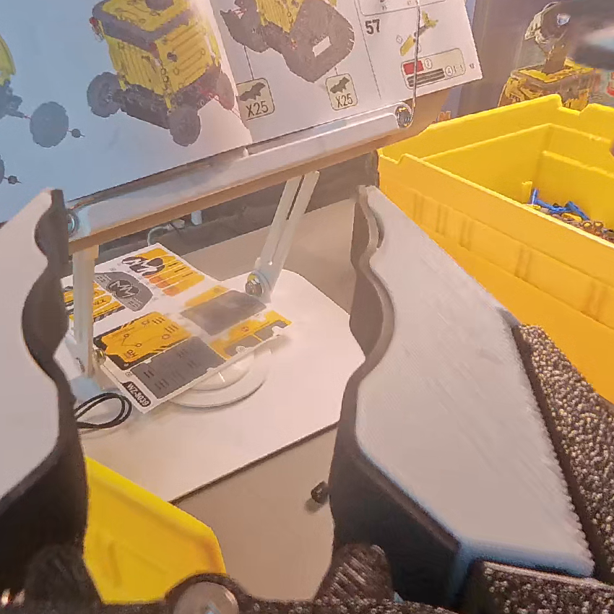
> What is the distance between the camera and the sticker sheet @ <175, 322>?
Around 409 millimeters.
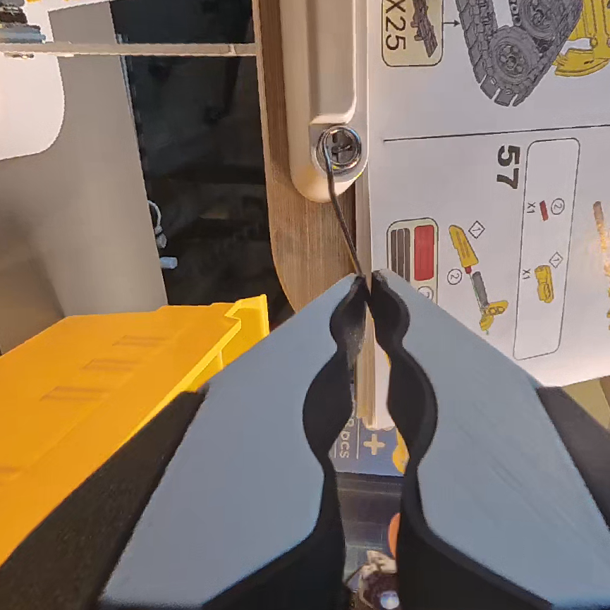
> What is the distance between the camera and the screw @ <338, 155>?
Around 142 millimeters.
